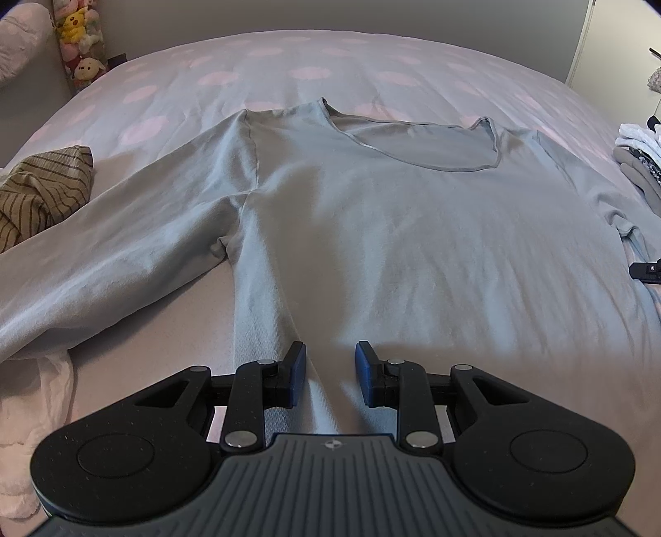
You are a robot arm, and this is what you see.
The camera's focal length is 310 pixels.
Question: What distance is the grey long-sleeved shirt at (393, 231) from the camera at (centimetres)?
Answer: Maybe 21.8 cm.

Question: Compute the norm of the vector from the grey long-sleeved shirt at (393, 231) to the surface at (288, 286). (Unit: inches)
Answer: 3.4 in

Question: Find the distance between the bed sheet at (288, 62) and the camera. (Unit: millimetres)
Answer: The depth is 455 mm.

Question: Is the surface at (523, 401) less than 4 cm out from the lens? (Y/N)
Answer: N.

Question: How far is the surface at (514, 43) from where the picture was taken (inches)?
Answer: The surface at (514, 43) sits about 49.5 in away.

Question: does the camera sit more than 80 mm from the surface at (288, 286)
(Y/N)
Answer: Y.

